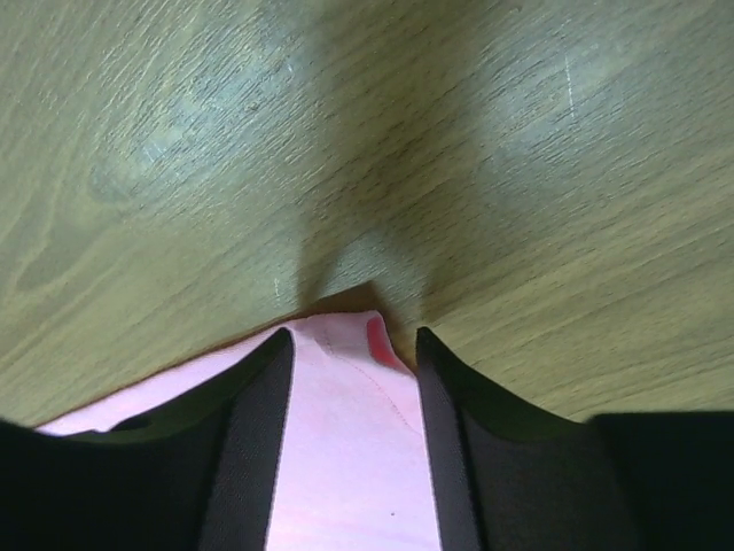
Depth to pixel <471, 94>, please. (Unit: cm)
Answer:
approximately 11.0 cm
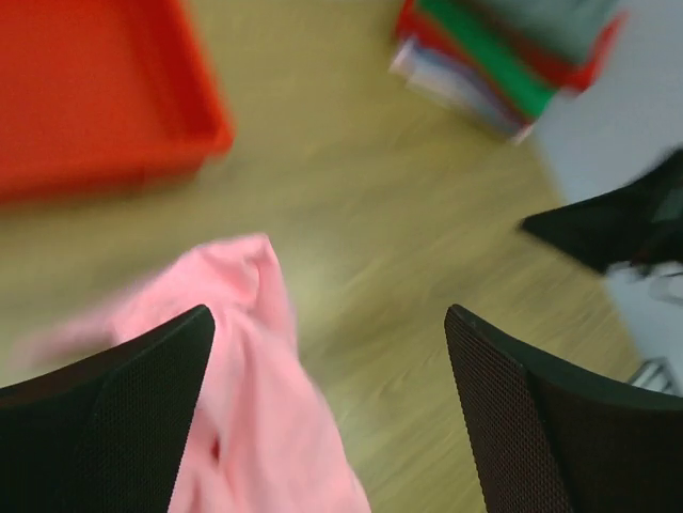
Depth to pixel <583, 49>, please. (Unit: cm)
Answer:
approximately 52.5 cm
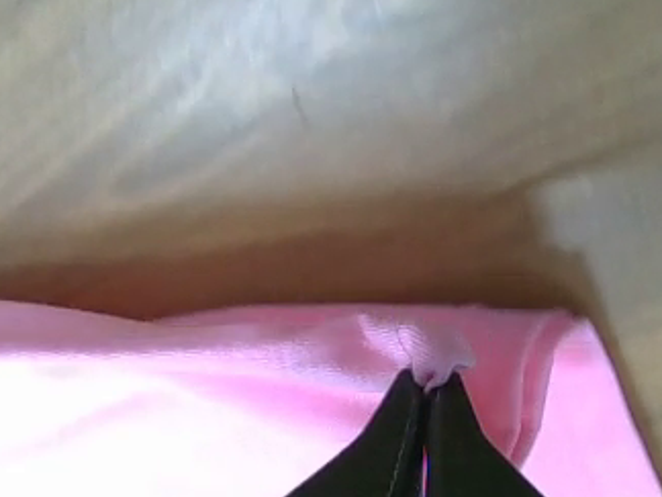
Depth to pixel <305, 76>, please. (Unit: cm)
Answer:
approximately 18.2 cm
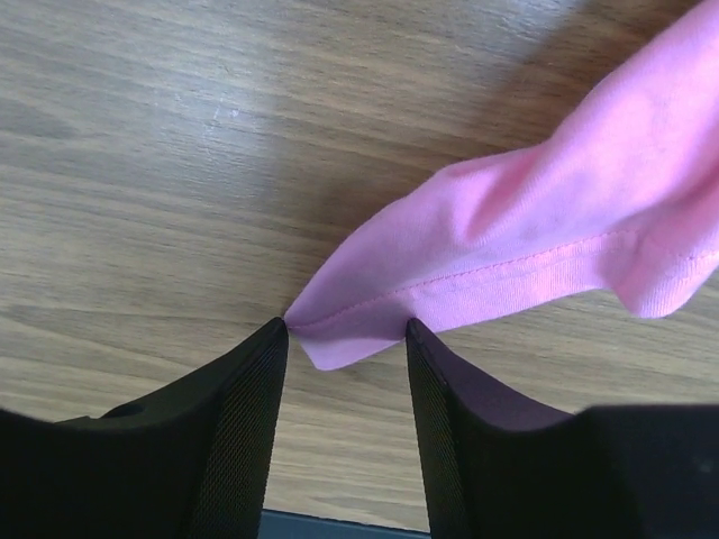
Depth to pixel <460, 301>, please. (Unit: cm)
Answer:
approximately 13.6 cm
